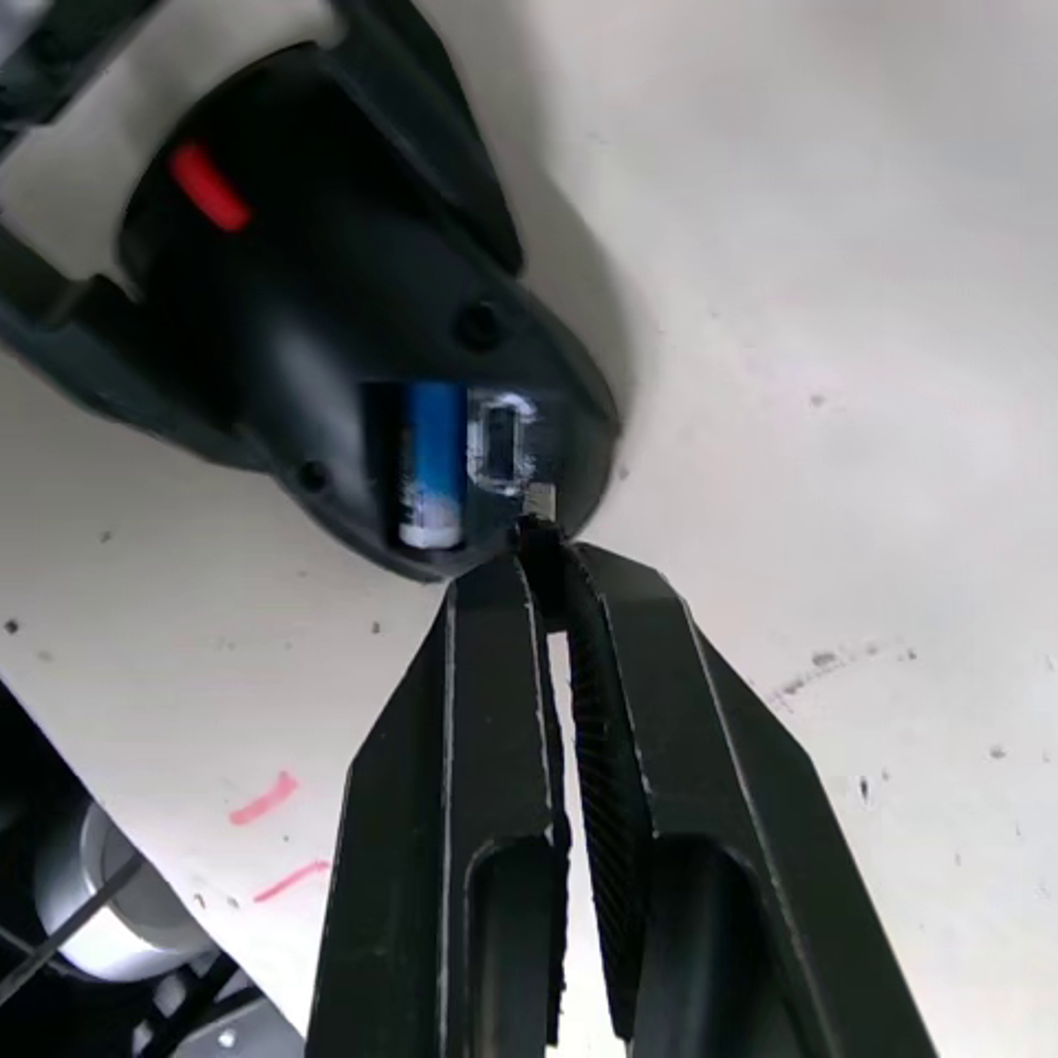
1. With the gripper opened to 2.4 cm, will the white-and-blue battery fit between the fingers? Yes or no?
Yes
2. From the image, estimate how long the white-and-blue battery really is. I need it in centimeters. Digits only.
3.1
